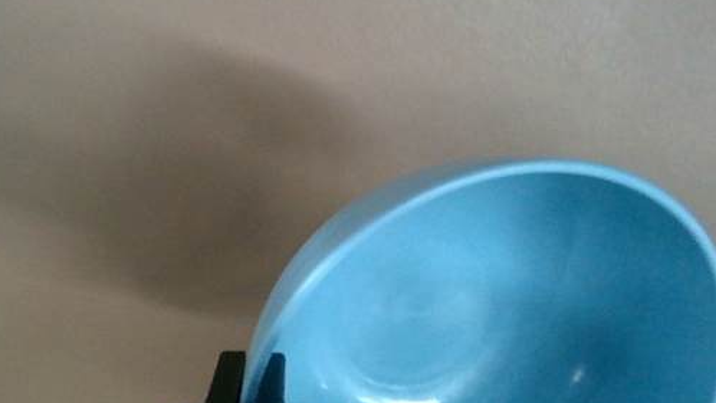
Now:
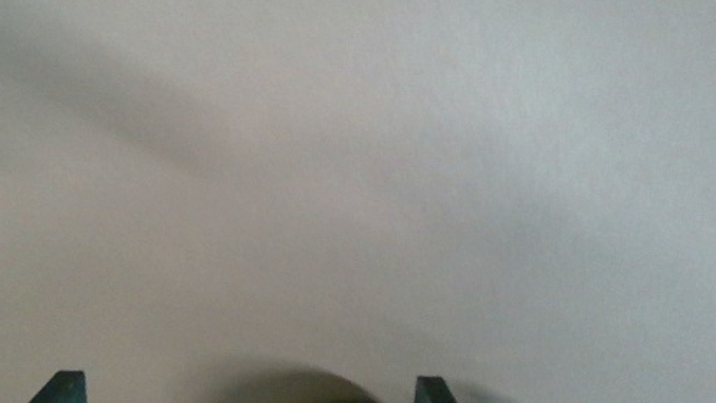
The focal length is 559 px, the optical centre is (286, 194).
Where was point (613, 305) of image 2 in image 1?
out of view
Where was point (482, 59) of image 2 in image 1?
out of view
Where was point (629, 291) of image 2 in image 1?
out of view
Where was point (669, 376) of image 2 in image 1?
out of view
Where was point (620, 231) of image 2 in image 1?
out of view
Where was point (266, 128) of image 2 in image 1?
out of view
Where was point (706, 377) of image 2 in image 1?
out of view
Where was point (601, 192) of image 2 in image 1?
out of view
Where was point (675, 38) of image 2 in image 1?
out of view
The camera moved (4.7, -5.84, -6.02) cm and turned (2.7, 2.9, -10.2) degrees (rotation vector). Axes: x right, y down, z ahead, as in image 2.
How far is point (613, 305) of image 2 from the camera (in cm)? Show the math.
In image 1: out of view, so can't triangulate
Estimated depth ≈ 36.2 cm
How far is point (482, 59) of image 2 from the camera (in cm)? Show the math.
In image 1: out of view, so can't triangulate
Estimated depth ≈ 30.3 cm
